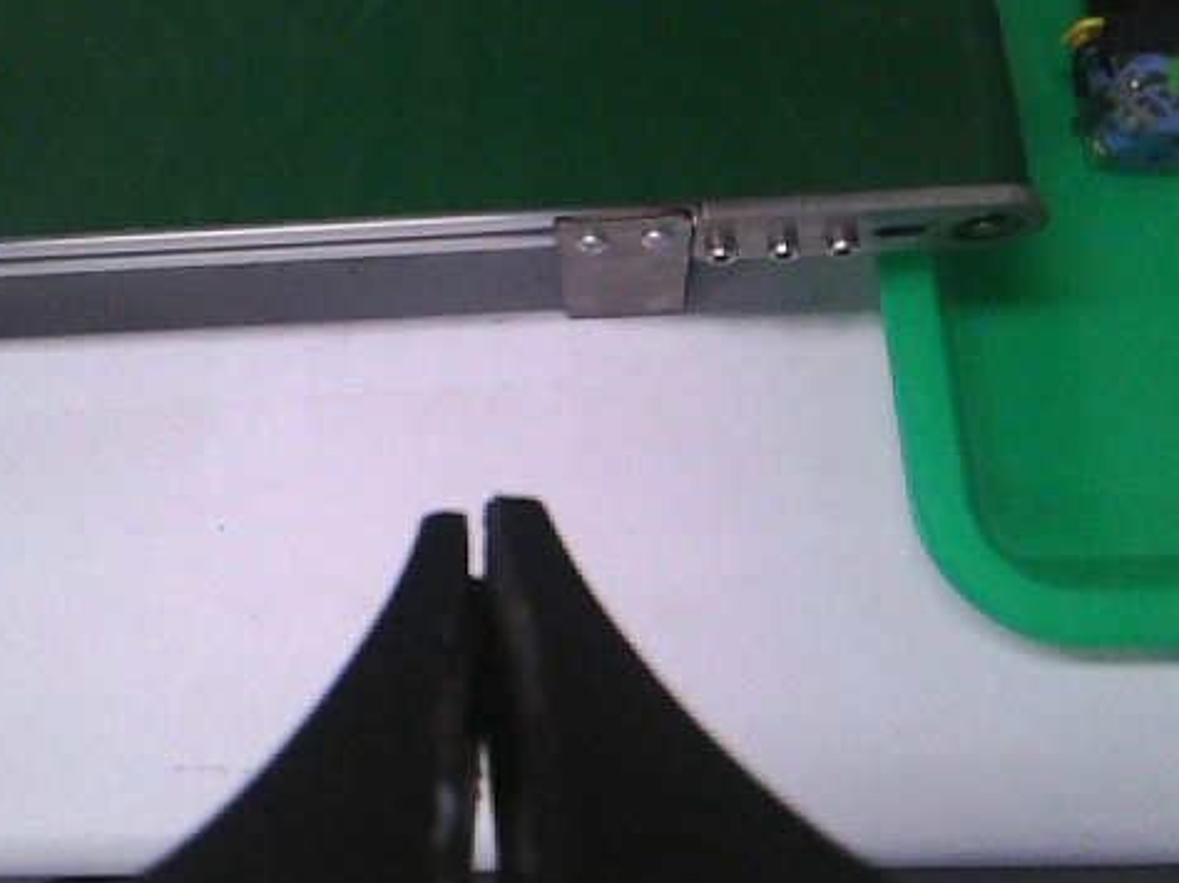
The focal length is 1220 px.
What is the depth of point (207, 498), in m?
0.34
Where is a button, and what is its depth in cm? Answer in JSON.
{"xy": [1142, 26], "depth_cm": 33.6}
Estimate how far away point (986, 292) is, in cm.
34.0
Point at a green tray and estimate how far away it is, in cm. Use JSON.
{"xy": [1080, 448], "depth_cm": 32.1}
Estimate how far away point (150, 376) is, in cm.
35.8
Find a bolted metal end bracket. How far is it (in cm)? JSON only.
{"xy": [630, 262], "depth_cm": 30.9}
